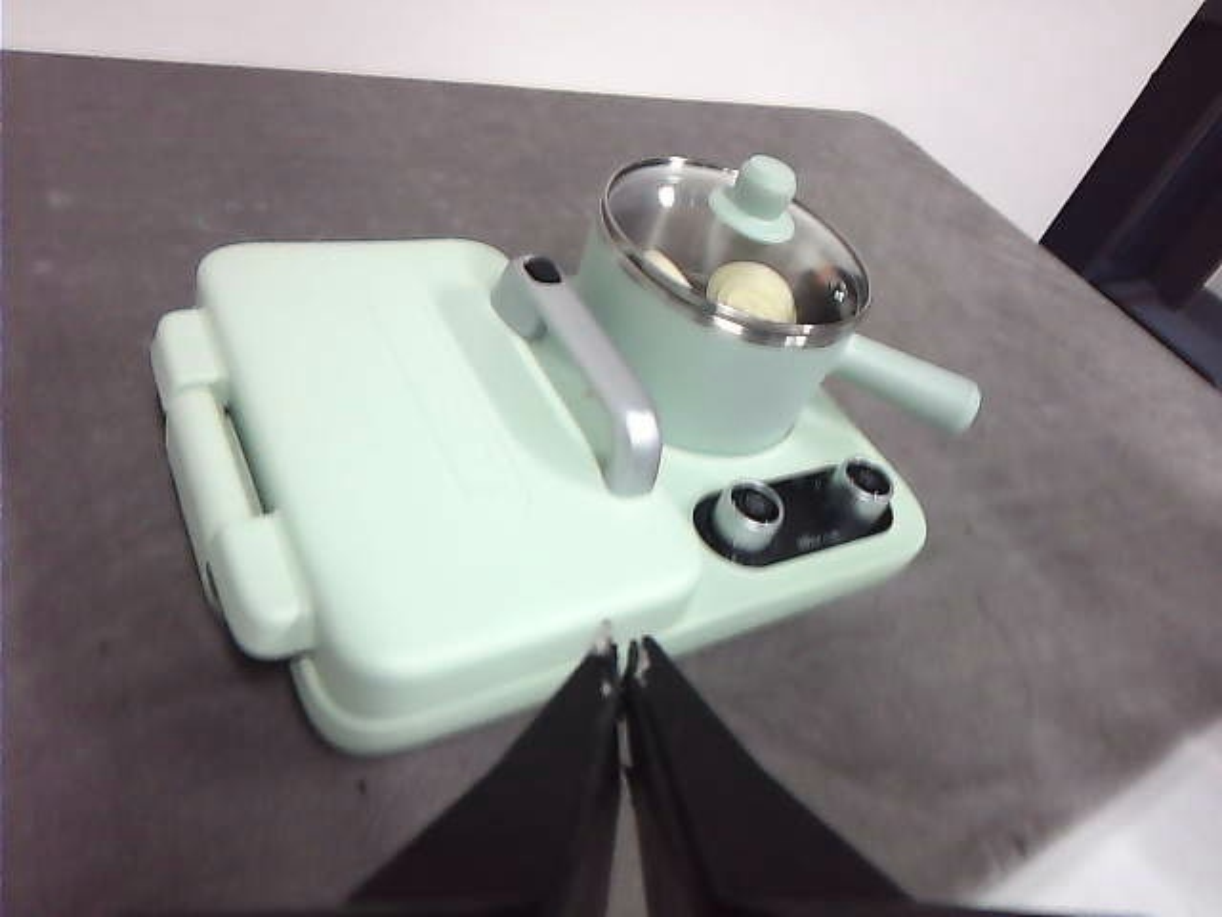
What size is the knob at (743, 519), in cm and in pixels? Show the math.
Real size ~ 3.7 cm
Edges: (723, 540), (773, 490)
Size in pixels = sqrt((773 - 723)**2 + (540 - 490)**2) = 71 px
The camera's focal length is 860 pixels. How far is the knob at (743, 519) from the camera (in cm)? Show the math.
Depth = focal length * real size / size in pixels = 860 * 3.7 / 71 = 44.8 cm
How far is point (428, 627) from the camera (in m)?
0.316
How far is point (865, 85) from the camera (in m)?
1.115
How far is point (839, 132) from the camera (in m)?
1.072
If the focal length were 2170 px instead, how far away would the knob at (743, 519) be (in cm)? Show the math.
Depth = focal length * real size / size in pixels = 2170 * 3.7 / 71 = 113.1 cm
